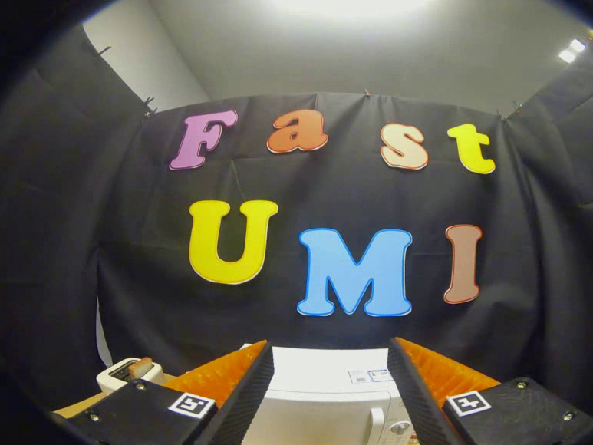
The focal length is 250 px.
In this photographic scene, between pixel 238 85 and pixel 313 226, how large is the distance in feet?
7.090

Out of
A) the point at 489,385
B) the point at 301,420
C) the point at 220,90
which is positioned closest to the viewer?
the point at 489,385

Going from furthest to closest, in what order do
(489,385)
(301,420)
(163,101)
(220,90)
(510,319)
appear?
(220,90), (163,101), (510,319), (301,420), (489,385)

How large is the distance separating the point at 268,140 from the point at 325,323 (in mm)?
728

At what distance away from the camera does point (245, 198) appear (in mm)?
800

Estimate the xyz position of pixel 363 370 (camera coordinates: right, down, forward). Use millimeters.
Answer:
(130, 355, 429)

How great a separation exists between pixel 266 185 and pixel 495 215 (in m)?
0.796

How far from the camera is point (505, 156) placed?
73.6cm

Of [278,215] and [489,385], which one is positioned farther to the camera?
[278,215]

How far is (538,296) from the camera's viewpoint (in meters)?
0.527

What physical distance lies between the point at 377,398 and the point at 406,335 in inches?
14.39

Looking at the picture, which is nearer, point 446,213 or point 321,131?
point 446,213

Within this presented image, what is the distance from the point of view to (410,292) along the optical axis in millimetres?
637

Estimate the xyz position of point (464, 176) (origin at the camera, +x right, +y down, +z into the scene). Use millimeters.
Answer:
(586, -207, 739)

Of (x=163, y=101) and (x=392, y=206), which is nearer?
(x=392, y=206)

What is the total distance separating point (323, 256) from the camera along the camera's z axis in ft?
2.295

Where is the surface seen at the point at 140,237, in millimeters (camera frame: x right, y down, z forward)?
(-565, 46, 776)

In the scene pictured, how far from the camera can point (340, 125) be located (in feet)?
2.843

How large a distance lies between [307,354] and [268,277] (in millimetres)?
273

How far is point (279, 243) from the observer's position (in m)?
0.732

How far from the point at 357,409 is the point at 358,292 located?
0.391 m

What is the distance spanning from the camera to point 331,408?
0.299 m

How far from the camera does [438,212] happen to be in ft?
2.301
